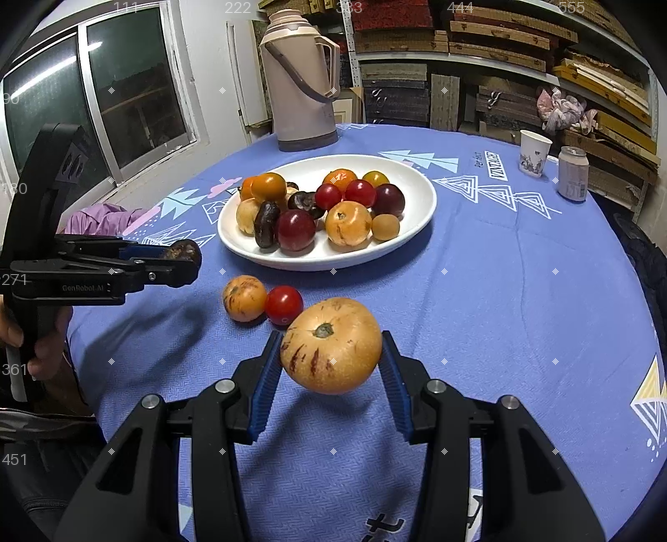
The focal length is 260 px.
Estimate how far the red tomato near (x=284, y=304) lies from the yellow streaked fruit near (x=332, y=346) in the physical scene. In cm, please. 9.3 centimetres.
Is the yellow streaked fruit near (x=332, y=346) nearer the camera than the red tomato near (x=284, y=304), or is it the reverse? The yellow streaked fruit.
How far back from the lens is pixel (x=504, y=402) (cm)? 6.0 centimetres.
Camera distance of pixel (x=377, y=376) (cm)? 15.8 centimetres.
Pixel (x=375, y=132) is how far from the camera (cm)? 59.2 centimetres.
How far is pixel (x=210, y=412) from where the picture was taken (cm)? 6.2 centimetres.
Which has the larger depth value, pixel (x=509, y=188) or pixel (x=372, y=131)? Pixel (x=372, y=131).
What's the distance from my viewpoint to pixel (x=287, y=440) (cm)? 13.3 centimetres.
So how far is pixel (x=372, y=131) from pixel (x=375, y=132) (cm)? 1.4 centimetres.
